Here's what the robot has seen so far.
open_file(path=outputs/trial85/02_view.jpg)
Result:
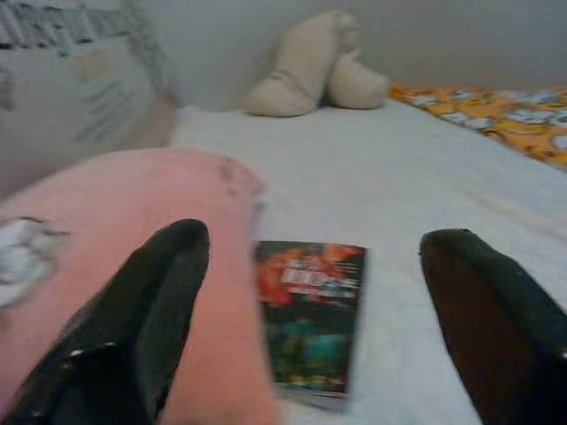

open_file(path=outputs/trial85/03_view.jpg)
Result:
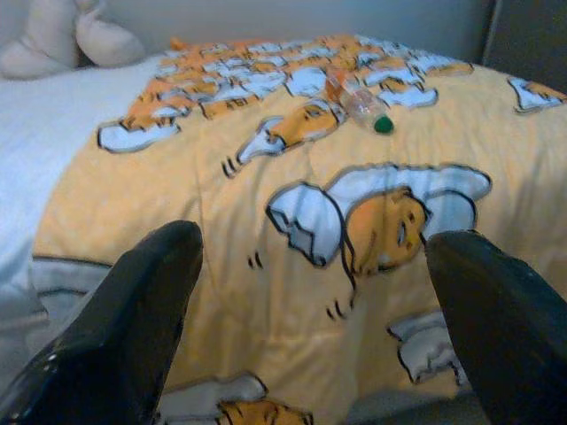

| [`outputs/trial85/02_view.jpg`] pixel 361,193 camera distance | 24.3 inches. |
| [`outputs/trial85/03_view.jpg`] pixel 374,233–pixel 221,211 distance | 7.7 inches. |
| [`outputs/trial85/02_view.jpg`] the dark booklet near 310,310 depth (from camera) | 14.2 inches. |
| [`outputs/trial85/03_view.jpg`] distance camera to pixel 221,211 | 17.3 inches. |
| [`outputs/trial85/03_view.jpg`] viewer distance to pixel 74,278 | 16.0 inches. |
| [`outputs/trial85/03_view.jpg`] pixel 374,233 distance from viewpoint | 18.2 inches. |
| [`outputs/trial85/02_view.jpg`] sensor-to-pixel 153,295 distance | 2.6 inches. |
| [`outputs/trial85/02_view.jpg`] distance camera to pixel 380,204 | 22.8 inches. |
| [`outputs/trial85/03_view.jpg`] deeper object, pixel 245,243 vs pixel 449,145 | Pixel 449,145. |
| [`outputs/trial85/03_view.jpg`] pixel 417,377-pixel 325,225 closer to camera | Pixel 325,225. |
